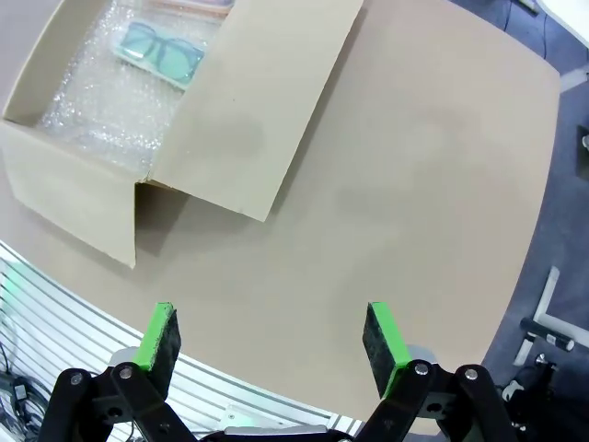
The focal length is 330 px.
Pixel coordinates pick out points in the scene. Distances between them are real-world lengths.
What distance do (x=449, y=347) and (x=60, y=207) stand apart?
512 mm

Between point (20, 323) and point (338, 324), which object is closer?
point (338, 324)

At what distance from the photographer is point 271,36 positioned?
0.302 meters

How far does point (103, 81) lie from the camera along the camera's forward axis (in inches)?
14.79

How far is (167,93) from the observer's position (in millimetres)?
376

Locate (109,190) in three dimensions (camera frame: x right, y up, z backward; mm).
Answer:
(-181, 37, -289)

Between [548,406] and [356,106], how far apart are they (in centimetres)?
144.0

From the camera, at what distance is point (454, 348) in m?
0.380

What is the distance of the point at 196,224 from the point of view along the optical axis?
0.382m

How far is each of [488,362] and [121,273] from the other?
144.4 centimetres

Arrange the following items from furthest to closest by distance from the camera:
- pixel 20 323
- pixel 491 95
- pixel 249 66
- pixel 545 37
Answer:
pixel 545 37 > pixel 20 323 > pixel 491 95 > pixel 249 66

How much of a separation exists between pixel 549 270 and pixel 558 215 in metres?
0.251

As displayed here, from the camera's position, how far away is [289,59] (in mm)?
318

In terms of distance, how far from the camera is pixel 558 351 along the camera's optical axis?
1.187 m

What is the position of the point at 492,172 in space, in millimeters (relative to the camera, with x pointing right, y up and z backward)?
(255, 71, -375)

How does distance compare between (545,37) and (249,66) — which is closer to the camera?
(249,66)

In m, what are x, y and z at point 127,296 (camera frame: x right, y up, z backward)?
(-0.216, -0.089, -0.388)

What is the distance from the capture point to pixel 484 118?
14.72 inches

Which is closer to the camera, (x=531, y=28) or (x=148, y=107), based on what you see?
(x=148, y=107)

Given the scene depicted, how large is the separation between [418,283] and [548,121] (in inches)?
12.49

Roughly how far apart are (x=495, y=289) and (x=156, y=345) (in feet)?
1.360

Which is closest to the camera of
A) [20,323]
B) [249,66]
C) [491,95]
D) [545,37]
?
[249,66]

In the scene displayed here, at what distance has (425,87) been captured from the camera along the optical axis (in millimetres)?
374
